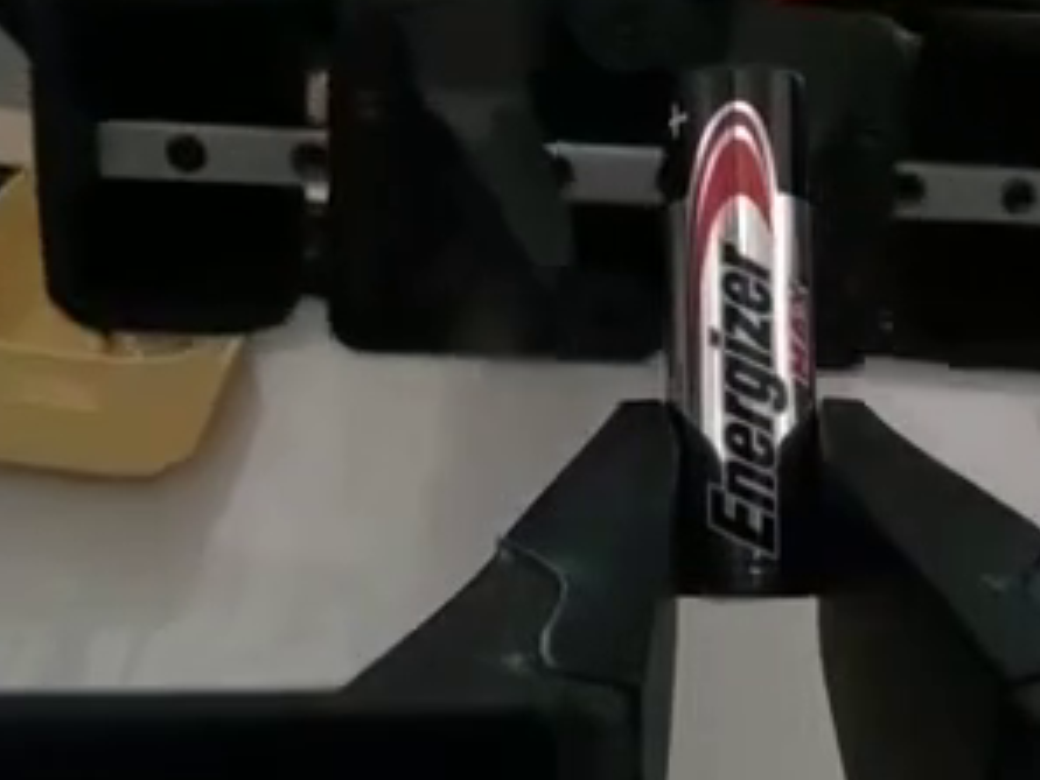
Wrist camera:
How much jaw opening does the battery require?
~1.3cm.
